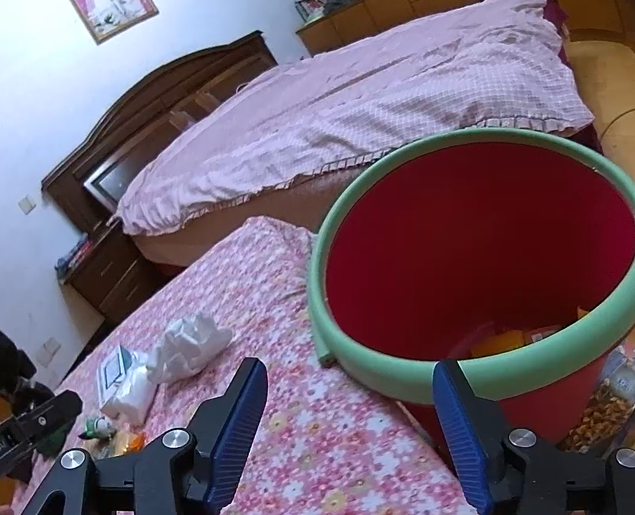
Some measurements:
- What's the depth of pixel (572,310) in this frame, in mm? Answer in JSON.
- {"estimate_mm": 305}
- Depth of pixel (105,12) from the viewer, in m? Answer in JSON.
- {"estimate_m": 1.816}
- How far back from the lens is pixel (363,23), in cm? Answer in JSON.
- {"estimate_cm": 268.6}
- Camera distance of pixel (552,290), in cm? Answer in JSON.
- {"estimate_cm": 31.8}
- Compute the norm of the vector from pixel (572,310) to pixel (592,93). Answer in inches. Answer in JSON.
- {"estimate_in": 64.1}
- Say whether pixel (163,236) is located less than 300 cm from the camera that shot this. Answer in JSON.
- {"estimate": true}
